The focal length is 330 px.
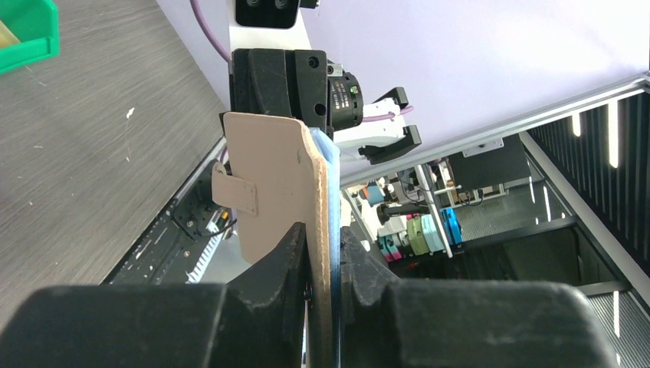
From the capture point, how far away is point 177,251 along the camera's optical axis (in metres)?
0.565

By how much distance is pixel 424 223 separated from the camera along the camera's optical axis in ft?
14.994

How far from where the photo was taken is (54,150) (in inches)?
17.13

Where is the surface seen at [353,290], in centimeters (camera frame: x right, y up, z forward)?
(0.6, -2.3, 7.1)

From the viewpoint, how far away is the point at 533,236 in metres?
4.591

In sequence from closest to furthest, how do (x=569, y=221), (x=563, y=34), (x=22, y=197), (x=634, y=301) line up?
(x=22, y=197), (x=563, y=34), (x=634, y=301), (x=569, y=221)

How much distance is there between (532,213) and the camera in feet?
15.561

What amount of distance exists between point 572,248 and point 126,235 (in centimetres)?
555.2

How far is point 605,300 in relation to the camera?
3.705 m

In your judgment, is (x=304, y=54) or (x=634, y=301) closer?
(x=304, y=54)

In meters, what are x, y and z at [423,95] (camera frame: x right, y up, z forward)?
(0.240, 0.221, 0.803)

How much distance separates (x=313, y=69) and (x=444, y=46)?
0.635m

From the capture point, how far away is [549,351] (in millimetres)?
29

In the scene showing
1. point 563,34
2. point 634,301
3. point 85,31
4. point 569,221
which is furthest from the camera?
point 569,221

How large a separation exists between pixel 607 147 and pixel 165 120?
4515 millimetres

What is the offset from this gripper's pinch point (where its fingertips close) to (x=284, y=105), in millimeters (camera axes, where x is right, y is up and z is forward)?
(-23, 68, 58)

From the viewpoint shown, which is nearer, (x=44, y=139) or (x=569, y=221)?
(x=44, y=139)

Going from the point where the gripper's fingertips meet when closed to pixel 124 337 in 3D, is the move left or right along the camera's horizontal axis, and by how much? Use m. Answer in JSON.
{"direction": "left", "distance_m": 0.016}

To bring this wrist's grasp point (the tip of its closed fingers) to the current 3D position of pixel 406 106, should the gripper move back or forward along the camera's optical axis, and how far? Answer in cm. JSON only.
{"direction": "forward", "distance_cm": 33.8}

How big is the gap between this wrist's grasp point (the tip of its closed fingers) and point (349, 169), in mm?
802

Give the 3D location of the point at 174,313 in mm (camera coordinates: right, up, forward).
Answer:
(-14, -12, 32)

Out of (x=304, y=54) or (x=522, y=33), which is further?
(x=522, y=33)

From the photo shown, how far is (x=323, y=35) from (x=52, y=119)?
540 millimetres

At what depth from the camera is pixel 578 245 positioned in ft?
14.512

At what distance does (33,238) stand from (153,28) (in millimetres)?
495

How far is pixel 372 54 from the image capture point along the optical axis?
761mm
